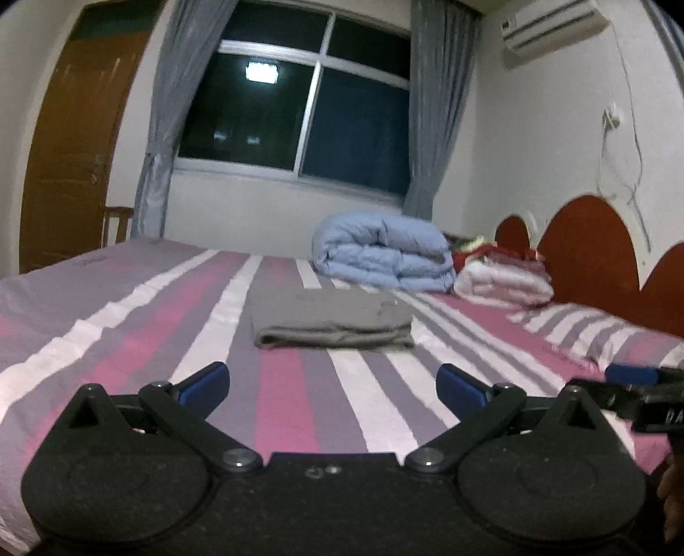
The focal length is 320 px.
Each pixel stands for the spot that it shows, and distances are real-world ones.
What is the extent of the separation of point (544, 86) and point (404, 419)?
2016mm

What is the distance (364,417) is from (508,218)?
1.714 m

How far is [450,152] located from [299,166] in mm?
1059

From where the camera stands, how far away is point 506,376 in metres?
0.500

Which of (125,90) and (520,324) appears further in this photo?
(125,90)

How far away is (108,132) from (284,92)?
46.47 inches

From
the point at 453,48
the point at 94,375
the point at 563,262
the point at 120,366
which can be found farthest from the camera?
the point at 453,48

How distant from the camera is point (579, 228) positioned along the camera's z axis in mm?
1105

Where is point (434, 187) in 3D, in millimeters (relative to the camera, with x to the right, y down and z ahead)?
(673, -705, 2011)

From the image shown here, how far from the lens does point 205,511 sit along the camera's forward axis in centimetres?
4.3

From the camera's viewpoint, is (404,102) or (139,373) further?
(404,102)

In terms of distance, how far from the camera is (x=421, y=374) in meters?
0.474

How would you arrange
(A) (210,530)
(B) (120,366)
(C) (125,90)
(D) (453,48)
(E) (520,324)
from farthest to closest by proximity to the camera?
(D) (453,48) > (C) (125,90) > (E) (520,324) > (B) (120,366) > (A) (210,530)

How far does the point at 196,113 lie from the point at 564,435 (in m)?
2.238

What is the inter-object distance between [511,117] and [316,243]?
1599 millimetres

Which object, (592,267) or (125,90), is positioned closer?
(592,267)

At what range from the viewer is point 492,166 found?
1852 mm

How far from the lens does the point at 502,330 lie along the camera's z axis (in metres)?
0.825

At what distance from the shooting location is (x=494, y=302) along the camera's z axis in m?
1.174

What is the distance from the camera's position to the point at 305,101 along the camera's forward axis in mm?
1837

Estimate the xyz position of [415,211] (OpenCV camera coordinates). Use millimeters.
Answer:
(533, -530, 2010)

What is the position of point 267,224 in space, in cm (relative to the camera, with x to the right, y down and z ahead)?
(-41.2, -41.7, 190.6)

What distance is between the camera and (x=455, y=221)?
2179 millimetres
